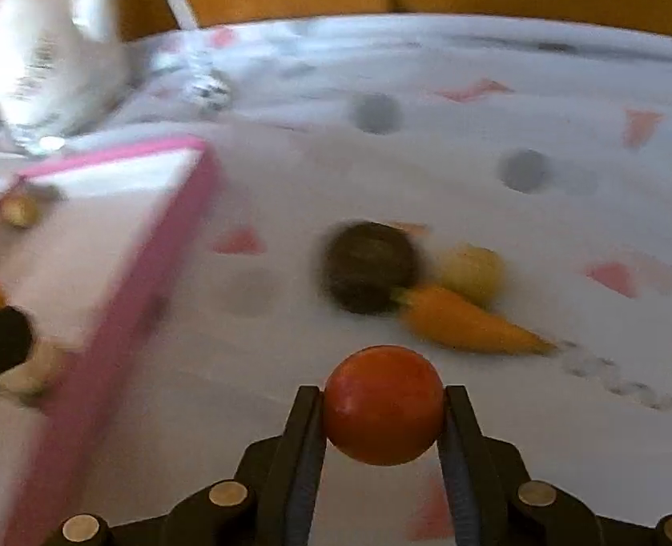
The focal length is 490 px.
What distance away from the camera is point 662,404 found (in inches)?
5.75

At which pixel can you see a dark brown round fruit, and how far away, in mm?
(372, 264), 198 mm

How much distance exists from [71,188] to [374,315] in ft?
0.829

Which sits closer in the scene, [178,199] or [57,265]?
[178,199]

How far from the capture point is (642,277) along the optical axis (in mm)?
188

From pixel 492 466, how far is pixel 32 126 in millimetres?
498

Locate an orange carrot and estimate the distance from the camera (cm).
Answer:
(468, 323), 17.7 cm

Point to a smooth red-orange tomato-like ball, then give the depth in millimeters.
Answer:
[385,404], 102 millimeters

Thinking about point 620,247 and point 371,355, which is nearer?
point 371,355

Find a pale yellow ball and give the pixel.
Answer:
[472,272]

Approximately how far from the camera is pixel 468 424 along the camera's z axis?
0.096 metres

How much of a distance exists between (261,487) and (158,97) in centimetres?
43.6

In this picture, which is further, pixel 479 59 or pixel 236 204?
pixel 479 59

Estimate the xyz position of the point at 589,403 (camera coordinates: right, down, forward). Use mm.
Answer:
(90, 47, 156)

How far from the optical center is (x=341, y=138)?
0.968 ft

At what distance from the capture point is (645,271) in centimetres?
19.0

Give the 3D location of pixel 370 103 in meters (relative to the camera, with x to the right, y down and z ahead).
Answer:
(0.020, -0.104, 0.291)

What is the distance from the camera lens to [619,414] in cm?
14.9

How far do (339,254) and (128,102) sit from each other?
1.199 ft

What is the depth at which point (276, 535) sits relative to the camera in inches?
2.78

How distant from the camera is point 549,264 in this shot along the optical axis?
20.4cm
